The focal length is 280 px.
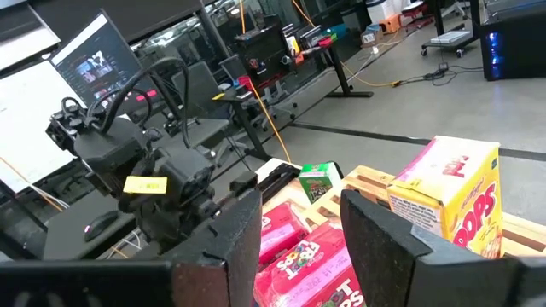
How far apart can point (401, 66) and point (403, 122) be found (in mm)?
1513

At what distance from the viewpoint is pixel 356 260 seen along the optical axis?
9.0cm

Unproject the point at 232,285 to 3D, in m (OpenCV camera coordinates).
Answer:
(-0.010, 0.030, 0.063)

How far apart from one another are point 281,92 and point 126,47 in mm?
2839

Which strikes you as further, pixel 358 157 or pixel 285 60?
pixel 285 60

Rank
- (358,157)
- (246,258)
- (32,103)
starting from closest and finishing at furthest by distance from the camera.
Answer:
(246,258) < (358,157) < (32,103)

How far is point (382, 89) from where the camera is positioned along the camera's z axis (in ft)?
10.641

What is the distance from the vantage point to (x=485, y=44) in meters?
2.377

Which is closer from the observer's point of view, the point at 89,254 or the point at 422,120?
the point at 89,254

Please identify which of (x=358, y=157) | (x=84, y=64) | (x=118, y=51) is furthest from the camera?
(x=358, y=157)

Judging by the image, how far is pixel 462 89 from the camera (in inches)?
98.43

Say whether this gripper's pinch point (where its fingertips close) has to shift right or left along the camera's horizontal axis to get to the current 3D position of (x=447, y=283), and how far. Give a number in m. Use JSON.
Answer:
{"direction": "right", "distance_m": 0.020}

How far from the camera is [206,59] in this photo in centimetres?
371.0

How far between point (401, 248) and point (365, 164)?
2208 millimetres

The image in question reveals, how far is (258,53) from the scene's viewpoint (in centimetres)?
243.5

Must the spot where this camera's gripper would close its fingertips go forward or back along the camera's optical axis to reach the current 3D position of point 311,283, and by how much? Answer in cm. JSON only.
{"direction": "forward", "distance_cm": 5.0}

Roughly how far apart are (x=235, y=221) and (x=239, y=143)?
3.386 metres

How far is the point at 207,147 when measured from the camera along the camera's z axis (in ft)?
3.718

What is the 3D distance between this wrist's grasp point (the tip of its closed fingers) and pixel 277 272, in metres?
0.089

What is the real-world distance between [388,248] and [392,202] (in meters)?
0.143

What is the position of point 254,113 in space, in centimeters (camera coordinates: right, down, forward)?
(-30.9, -52.2, 364.6)

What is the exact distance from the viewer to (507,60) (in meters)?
2.321

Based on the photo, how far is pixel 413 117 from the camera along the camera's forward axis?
2449 millimetres

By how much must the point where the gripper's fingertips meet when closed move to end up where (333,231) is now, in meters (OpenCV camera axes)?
(0.026, 0.034, 0.076)

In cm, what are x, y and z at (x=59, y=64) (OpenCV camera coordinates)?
(-100.8, -41.0, 125.5)

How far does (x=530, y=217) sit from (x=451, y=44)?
259.2 cm
